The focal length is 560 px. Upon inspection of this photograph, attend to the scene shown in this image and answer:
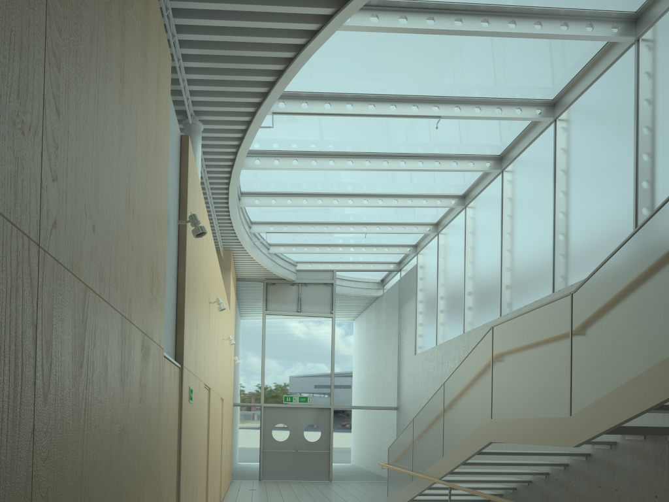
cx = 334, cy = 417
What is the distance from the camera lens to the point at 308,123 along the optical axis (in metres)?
8.04

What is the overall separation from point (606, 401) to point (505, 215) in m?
6.36

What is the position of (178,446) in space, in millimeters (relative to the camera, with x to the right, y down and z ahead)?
(-1372, 260, 4886)

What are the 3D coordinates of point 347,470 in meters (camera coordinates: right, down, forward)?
(0.37, 1.52, 15.95)

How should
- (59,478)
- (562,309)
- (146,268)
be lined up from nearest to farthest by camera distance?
(59,478), (146,268), (562,309)

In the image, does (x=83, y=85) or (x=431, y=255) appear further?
(x=431, y=255)

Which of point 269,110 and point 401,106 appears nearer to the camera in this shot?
point 269,110

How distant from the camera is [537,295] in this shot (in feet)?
27.0

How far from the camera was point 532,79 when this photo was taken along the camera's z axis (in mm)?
7197

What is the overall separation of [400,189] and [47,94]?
988cm

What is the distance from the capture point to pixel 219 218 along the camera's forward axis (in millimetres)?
10627

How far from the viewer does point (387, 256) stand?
15561 mm

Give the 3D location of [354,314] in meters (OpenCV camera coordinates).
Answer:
(0.58, -2.98, 16.06)

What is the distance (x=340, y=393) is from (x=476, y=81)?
31.7 ft

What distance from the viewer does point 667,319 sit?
3432mm

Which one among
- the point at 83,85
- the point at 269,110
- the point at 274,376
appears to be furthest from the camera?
the point at 274,376

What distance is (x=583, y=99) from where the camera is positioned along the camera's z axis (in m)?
7.16

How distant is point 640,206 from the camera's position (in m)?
6.03

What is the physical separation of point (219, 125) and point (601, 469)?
20.7 feet

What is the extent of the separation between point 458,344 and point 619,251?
7.46 metres

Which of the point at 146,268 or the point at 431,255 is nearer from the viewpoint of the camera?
the point at 146,268

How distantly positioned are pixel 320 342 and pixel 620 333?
12378 mm

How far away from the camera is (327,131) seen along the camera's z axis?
8.29m
